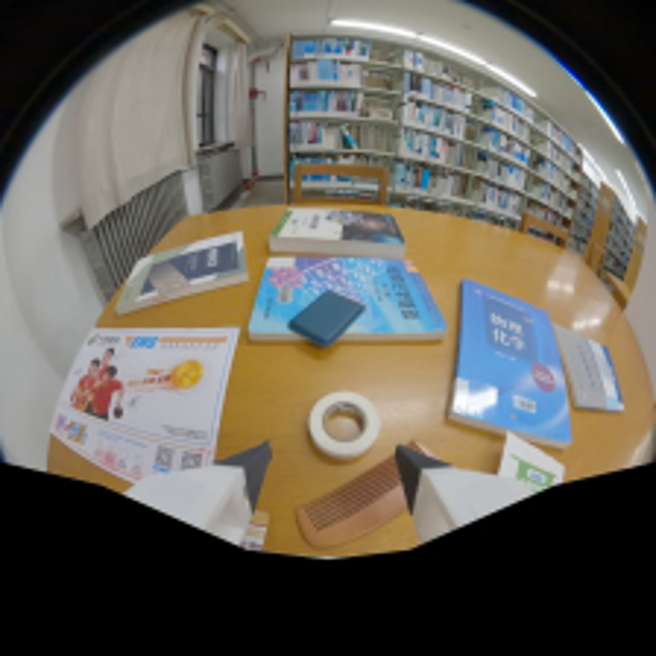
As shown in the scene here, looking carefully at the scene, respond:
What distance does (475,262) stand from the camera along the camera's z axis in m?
0.47

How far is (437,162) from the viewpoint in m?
1.84

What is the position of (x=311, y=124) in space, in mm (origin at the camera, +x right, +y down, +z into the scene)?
(-139, -1763, 1655)

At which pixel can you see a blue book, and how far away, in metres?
[385,294], 0.358 metres

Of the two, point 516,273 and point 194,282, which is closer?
point 194,282

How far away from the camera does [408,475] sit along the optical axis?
9.9 cm

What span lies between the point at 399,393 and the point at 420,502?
0.600ft

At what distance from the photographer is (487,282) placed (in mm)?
418

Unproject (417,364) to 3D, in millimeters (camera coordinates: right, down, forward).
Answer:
(105, 41, 289)

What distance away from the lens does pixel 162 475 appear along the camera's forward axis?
0.07m

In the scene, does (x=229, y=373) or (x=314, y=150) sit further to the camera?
(x=314, y=150)

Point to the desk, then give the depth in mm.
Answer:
[270, 385], 266 mm

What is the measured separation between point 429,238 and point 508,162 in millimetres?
2762

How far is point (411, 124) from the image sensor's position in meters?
1.61

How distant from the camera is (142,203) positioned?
3.575ft

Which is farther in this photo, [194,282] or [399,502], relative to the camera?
[194,282]

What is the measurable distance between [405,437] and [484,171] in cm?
290.8

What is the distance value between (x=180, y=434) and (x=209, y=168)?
10.624ft

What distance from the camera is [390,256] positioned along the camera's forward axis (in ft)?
1.44
